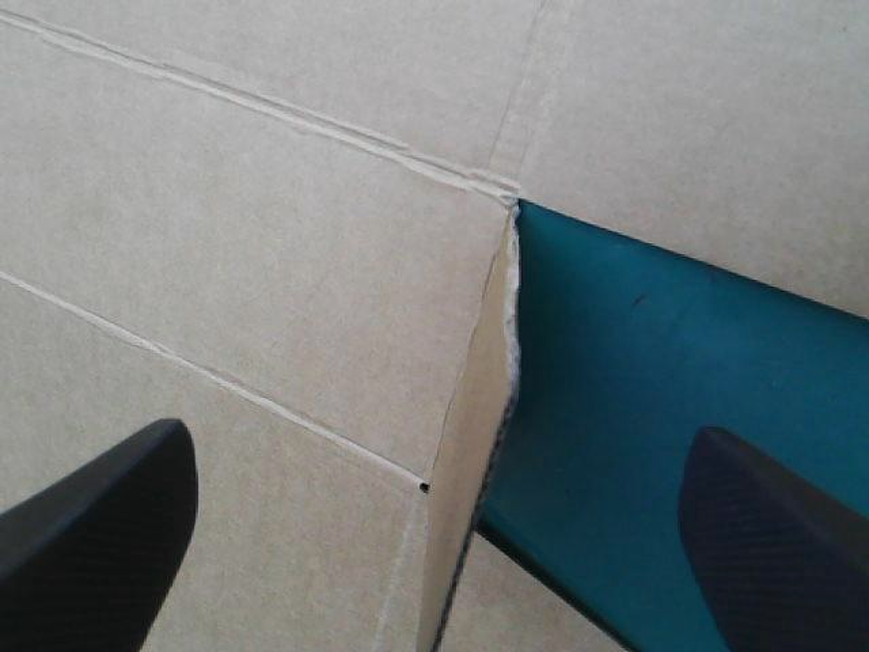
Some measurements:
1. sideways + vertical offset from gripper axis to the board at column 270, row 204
Left: 5.4 cm; up: 2.4 cm.
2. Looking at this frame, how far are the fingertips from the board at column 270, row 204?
12.4 cm.
